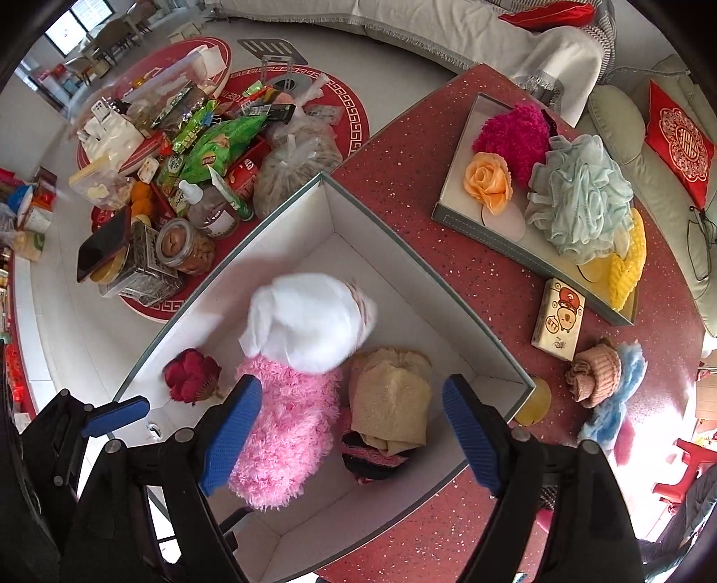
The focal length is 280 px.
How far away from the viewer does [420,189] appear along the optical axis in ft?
0.903

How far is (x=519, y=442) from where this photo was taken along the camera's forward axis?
0.218ft

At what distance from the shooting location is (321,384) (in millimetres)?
199

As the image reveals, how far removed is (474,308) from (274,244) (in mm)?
194

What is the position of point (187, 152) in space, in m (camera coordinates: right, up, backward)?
(-0.351, 0.329, -0.445)

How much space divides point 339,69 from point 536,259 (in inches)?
49.53

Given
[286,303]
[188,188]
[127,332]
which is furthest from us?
[127,332]

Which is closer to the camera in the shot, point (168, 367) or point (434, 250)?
point (168, 367)

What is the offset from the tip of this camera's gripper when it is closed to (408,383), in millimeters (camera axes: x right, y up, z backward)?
(39, -18, -56)

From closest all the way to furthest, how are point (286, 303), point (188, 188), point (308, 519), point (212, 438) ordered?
point (212, 438) < point (286, 303) < point (308, 519) < point (188, 188)

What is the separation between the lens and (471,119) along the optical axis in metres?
0.253

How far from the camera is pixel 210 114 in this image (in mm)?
414

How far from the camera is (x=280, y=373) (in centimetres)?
19.1

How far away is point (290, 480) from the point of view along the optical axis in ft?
0.534

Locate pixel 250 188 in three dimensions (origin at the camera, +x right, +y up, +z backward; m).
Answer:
(-0.189, 0.220, -0.459)

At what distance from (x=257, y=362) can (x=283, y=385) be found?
26mm

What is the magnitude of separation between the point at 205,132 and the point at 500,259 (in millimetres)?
577

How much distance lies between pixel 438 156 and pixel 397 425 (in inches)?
11.33

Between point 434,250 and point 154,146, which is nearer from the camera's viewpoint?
point 434,250

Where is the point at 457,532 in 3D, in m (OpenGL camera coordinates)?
(0.121, -0.257, -0.216)

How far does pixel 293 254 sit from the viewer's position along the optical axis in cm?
24.4

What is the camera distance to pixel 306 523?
221 millimetres

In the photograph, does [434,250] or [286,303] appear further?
[434,250]

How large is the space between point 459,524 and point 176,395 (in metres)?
0.318

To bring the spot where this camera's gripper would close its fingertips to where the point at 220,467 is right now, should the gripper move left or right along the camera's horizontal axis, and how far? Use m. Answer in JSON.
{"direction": "left", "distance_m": 0.043}

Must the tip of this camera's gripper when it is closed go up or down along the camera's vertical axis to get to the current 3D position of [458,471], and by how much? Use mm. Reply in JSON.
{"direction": "down", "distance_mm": 66}

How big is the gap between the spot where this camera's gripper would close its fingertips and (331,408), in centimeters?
8.5
